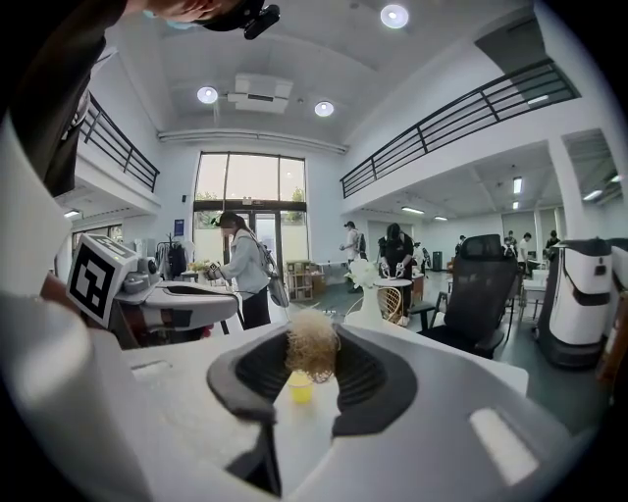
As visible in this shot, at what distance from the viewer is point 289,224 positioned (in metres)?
4.508

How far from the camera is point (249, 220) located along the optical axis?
13.201ft

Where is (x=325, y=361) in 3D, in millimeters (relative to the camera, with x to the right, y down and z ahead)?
(5, 67, 77)

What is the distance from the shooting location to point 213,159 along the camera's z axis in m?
3.614

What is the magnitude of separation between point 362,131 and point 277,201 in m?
3.433

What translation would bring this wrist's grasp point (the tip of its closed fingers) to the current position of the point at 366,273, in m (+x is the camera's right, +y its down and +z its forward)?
(0.175, 0.022, 0.370)

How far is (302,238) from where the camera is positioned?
4.639 meters

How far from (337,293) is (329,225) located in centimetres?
217.9

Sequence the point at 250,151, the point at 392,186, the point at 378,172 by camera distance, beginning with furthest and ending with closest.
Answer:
the point at 250,151 > the point at 378,172 > the point at 392,186

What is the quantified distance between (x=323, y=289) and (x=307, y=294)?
0.604 m

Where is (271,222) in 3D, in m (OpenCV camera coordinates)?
(-1.341, -0.857, 4.283)

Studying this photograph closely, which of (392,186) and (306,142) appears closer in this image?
(392,186)

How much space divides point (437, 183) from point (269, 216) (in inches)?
176.91

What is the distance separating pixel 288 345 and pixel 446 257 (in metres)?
6.924

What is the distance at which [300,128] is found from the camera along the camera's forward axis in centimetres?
399.0

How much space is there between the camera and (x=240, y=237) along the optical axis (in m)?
1.284

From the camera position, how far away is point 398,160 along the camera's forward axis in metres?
2.771

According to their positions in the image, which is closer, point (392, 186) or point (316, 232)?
point (392, 186)

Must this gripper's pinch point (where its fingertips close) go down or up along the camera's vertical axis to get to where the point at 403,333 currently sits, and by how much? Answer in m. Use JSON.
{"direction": "down", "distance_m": 0.276}

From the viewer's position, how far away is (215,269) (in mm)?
1199

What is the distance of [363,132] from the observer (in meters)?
3.697

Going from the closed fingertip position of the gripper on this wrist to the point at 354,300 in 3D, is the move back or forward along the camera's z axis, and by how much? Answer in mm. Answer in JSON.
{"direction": "forward", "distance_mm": 3007}

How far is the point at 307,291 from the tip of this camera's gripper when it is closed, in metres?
3.287

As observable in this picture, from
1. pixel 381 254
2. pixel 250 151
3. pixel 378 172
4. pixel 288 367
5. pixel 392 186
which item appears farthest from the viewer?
pixel 250 151

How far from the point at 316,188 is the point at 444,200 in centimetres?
403.6

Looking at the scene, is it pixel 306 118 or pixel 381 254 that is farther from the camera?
pixel 306 118

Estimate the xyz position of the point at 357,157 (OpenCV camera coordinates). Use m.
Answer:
(1.304, -2.935, 4.107)
